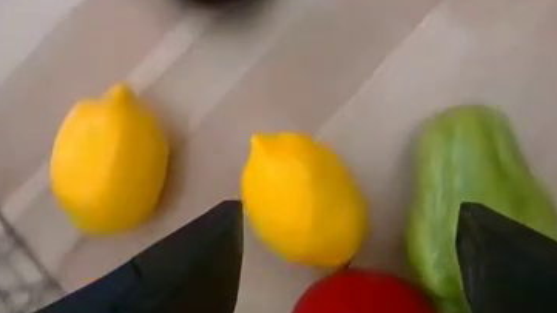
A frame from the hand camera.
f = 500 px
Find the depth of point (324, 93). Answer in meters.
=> 0.260 m.
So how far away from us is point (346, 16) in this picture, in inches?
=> It's 10.3 in away.
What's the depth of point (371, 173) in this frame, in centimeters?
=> Depth: 25.8 cm.
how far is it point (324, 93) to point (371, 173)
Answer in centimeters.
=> About 4.8 cm.
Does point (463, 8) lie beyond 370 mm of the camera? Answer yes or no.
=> No
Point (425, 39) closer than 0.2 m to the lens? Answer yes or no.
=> No
